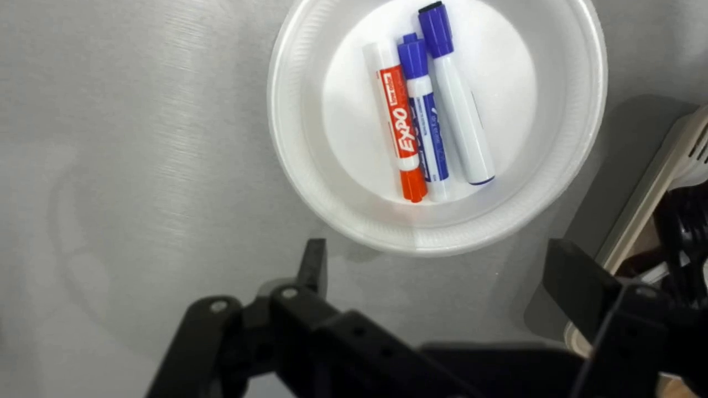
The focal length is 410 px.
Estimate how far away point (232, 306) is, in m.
0.11
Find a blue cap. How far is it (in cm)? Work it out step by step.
Position in the image: (437, 32)
Edge pixels: (423, 33), (450, 26)
Size in the image = √((450 − 423)² + (33 − 26)²) = 28 px
Actual size ≈ 1.7 cm
Distance from the camera = focal length × actual size / size in the image = 410 × 1.7 / 28 = 24.9 cm
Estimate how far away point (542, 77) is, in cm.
27.9
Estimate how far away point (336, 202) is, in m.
0.32
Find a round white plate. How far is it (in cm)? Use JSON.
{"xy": [284, 110], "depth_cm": 28.6}
